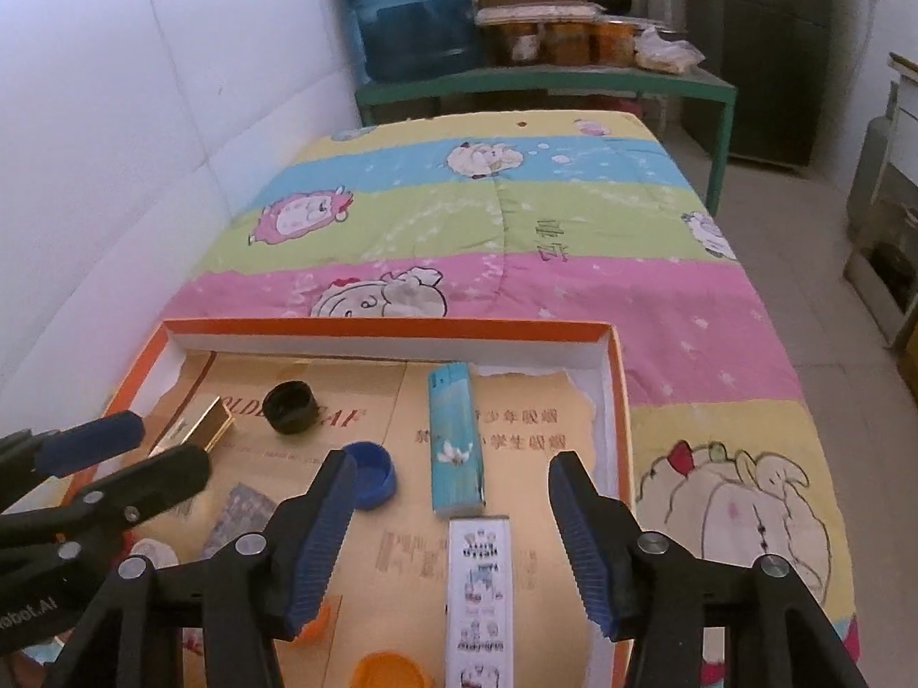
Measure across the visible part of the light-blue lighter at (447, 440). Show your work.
Actual size ≈ 2.3 cm
Edges: (429, 441), (480, 439)
Size in the image = √((480 - 429)² + (441 - 439)²) = 51 px
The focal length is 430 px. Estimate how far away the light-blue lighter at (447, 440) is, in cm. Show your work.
Distance from the camera = focal length × actual size / size in the image = 430 × 2.3 / 51 = 19.4 cm
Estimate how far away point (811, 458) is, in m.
0.163
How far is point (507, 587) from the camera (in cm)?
14.3
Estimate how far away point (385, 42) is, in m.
0.732
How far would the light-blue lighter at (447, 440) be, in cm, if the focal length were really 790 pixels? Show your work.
Distance from the camera = focal length × actual size / size in the image = 790 × 2.3 / 51 = 35.6 cm
